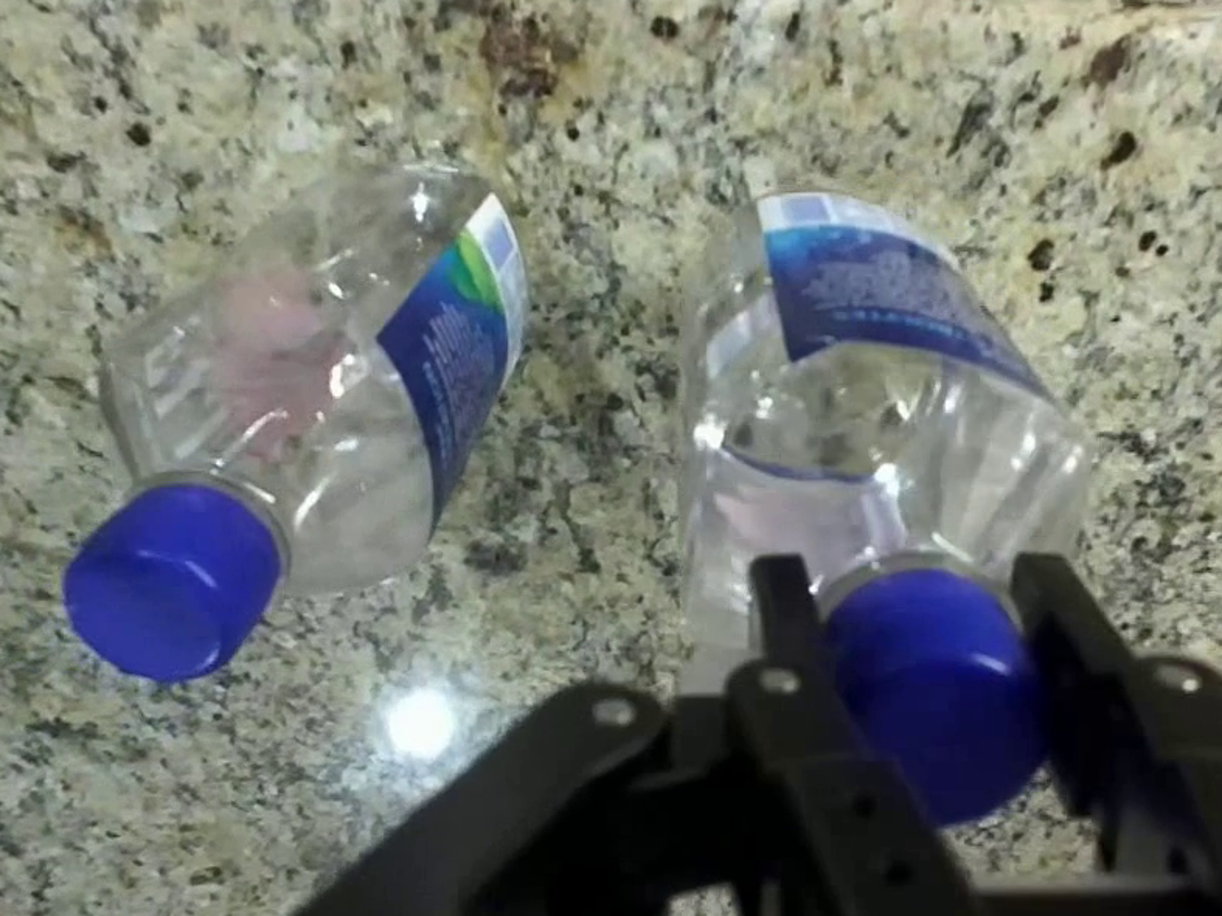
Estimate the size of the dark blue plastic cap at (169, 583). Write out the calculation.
Actual size ≈ 3.4 cm
Edges: (109, 660), (238, 498)
Size in the image = √((238 - 109)² + (660 - 498)²) = 207 px
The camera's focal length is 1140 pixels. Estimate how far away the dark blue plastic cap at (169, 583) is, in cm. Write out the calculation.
Depth = focal length × actual size / size in the image = 1140 × 3.4 / 207 = 18.7 cm
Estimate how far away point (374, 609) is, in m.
0.412
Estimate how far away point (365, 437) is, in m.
0.222
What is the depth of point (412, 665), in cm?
42.5
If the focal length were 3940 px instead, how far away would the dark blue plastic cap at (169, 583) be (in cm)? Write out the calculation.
Depth = focal length × actual size / size in the image = 3940 × 3.4 / 207 = 64.7 cm
